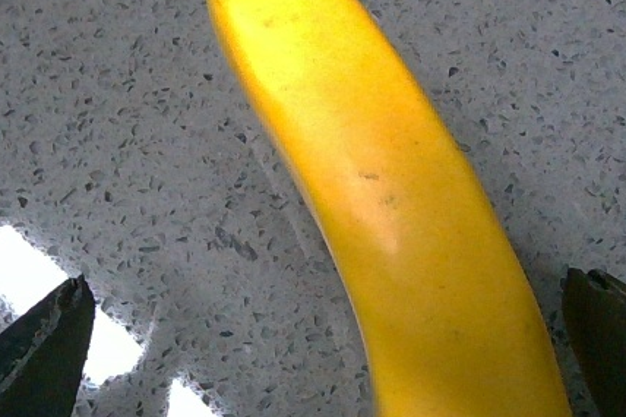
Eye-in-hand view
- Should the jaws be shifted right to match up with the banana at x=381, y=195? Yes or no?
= yes
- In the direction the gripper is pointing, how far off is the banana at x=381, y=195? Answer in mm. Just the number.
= 13
